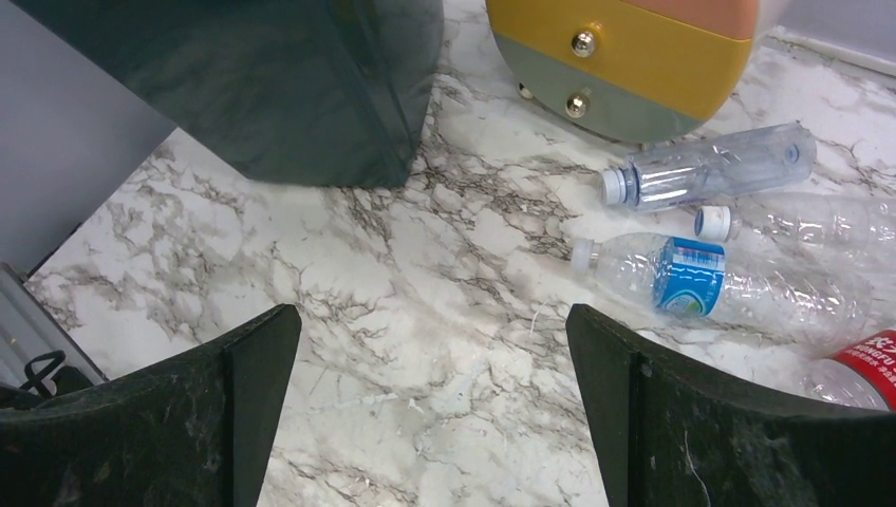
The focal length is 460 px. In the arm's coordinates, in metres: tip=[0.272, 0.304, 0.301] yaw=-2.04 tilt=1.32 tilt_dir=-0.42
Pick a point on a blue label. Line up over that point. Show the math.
Blue label: at (689, 279)
Where the gripper would land: (500, 411)
Gap right in the picture ≈ 0.160 m
Gap up in the picture ≈ 0.088 m
Picture right, in the arm's axes = (cos(yaw), sin(yaw)) = (cos(-2.04), sin(-2.04)) = (-0.452, -0.892)
Picture up, in the arm's axes = (-sin(yaw), cos(yaw)) = (0.892, -0.452)
Move = gap right × picture right + gap up × picture up = 0.160 × (-0.452, -0.892) + 0.088 × (0.892, -0.452) = (0.006, -0.182) m
Goal = tip + move = (0.272, 0.304) + (0.006, -0.182) = (0.278, 0.122) m
Distance to move = √(0.006² + (-0.182)²) = 0.182 m
Lined up before the move (within 0.02 m)? 0.182 ≥ 0.02, so no
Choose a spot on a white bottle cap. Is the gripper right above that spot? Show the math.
White bottle cap: at (713, 216)
Where the gripper would land: (500, 411)
Gap right in the picture ≈ 0.197 m
Gap up in the picture ≈ 0.149 m
Picture right, in the arm's axes = (cos(yaw), sin(yaw)) = (cos(-2.04), sin(-2.04)) = (-0.452, -0.892)
Picture up, in the arm's axes = (-sin(yaw), cos(yaw)) = (0.892, -0.452)
Move = gap right × picture right + gap up × picture up = 0.197 × (-0.452, -0.892) + 0.149 × (0.892, -0.452) = (0.044, -0.243) m
Goal = tip + move = (0.272, 0.304) + (0.044, -0.243) = (0.316, 0.061) m
Distance to move = √(0.044² + (-0.243)²) = 0.247 m
Lined up (within 0.02 m)? 0.247 ≥ 0.02, so no
